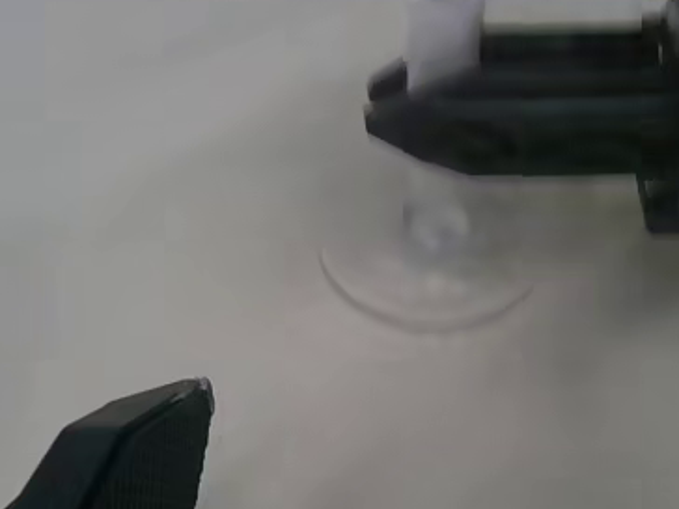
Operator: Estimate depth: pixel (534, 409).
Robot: 18.9 cm
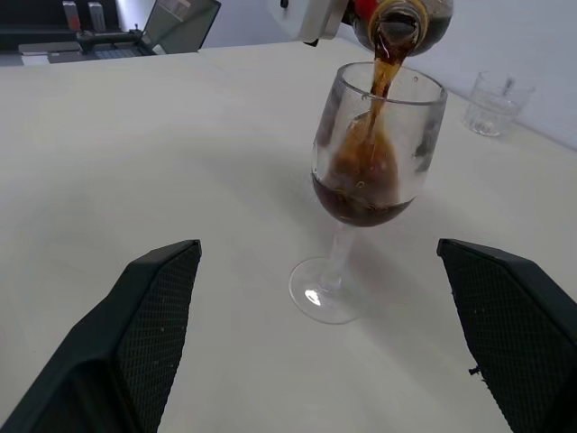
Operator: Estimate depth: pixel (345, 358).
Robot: 25.6 cm
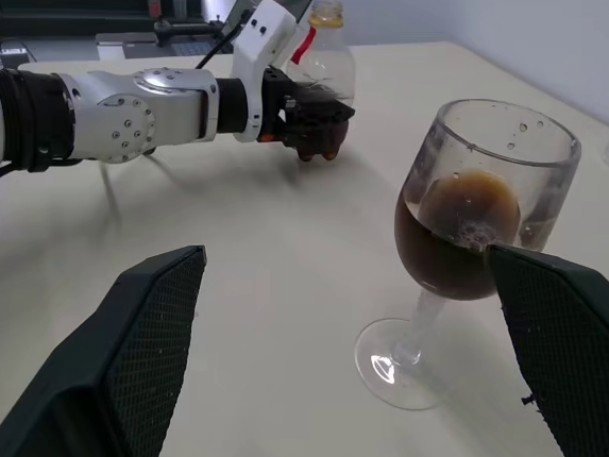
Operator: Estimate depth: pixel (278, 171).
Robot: 43.7 cm
